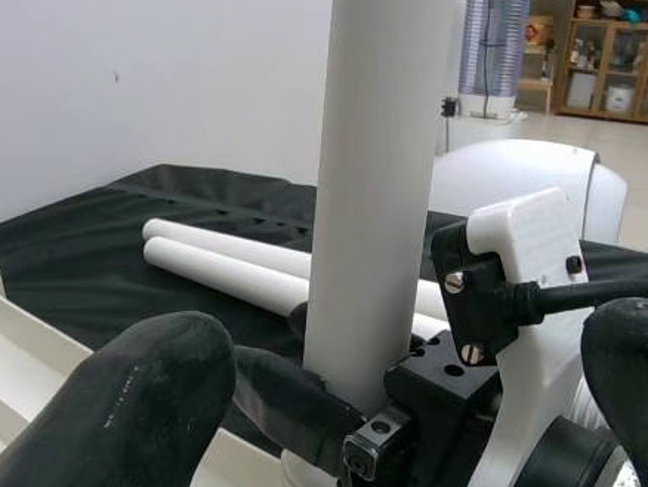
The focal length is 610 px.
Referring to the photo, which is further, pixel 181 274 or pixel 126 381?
pixel 181 274

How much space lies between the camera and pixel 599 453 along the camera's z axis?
166 millimetres

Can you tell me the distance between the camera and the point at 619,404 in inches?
3.46

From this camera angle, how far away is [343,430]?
0.665ft

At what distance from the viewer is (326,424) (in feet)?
0.678

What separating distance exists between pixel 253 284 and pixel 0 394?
0.170 m

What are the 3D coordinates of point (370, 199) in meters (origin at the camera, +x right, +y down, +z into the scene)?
(0.015, -0.014, 0.194)

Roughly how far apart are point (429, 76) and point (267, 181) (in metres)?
0.522

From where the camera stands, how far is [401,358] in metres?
0.216

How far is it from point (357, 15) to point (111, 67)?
625mm

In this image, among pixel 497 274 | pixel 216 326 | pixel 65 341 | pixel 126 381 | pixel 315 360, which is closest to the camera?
pixel 126 381

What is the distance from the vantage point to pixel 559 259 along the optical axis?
0.172 meters

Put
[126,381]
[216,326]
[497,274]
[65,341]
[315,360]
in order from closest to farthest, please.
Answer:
1. [126,381]
2. [216,326]
3. [497,274]
4. [315,360]
5. [65,341]

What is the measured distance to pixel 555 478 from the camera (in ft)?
0.535

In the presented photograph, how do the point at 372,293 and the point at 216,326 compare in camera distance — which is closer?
the point at 216,326

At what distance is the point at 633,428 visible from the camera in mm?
84

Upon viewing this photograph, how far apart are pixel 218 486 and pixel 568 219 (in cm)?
21.4

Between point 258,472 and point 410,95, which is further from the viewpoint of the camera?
point 258,472

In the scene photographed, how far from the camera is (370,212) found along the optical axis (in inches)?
7.72

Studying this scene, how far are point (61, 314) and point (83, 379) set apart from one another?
0.432 meters

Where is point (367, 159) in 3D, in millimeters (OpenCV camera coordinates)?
(14, -26, 190)

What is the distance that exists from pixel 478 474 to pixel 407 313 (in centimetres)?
6.2

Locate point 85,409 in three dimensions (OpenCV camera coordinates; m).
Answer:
(-0.026, 0.018, 0.067)
